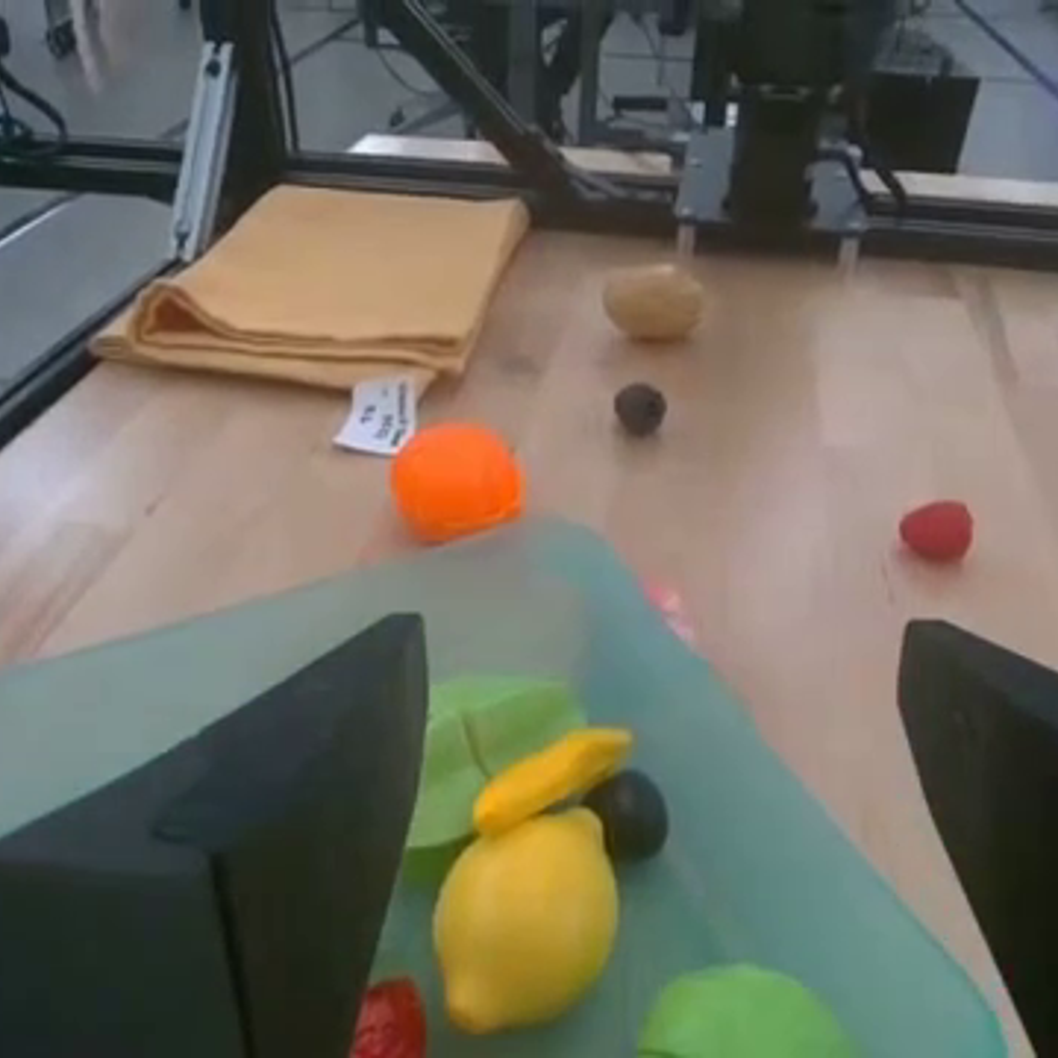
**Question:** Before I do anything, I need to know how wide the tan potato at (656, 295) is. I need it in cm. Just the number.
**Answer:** 5.2

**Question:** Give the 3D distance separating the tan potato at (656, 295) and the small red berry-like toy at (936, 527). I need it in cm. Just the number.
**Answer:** 20.6

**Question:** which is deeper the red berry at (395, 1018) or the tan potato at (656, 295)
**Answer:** tan potato

